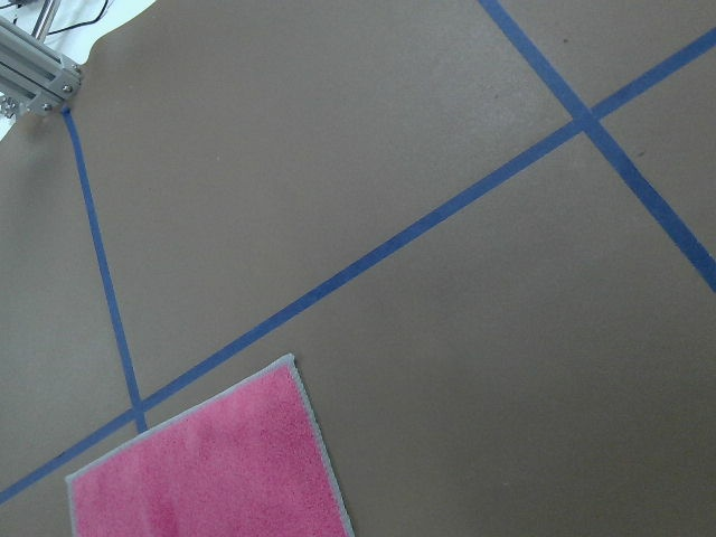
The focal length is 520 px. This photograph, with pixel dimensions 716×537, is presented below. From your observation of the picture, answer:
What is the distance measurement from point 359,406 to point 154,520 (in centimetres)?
18.4

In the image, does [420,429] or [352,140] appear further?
[352,140]

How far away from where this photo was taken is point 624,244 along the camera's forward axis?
29.5cm

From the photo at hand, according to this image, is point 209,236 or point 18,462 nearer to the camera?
point 209,236

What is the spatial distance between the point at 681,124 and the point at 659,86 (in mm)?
29

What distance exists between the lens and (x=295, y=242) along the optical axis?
1.300 feet

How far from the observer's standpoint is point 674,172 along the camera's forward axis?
11.57 inches

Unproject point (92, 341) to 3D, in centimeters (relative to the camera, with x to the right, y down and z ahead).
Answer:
(-24.0, 6.8, 46.5)

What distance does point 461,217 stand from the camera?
34.3 centimetres

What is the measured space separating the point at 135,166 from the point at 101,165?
0.051 metres

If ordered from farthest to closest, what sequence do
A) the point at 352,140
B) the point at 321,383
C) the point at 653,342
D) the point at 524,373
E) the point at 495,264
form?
the point at 352,140, the point at 321,383, the point at 495,264, the point at 524,373, the point at 653,342

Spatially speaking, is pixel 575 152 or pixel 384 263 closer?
pixel 575 152

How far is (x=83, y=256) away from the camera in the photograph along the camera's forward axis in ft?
1.640

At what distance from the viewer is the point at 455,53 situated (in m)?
0.376

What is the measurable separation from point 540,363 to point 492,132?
15.5cm

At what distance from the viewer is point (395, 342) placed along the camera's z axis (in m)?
0.341

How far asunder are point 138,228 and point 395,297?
267 mm

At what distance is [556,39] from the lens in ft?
1.133

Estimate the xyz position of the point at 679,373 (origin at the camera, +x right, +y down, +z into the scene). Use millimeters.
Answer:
(168, 56, 269)

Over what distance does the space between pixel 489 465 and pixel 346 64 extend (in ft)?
1.036

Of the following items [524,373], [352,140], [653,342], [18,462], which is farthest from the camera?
[18,462]

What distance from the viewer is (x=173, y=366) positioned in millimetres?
418

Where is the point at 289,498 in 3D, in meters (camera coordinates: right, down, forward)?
(-0.046, 0.154, 0.343)
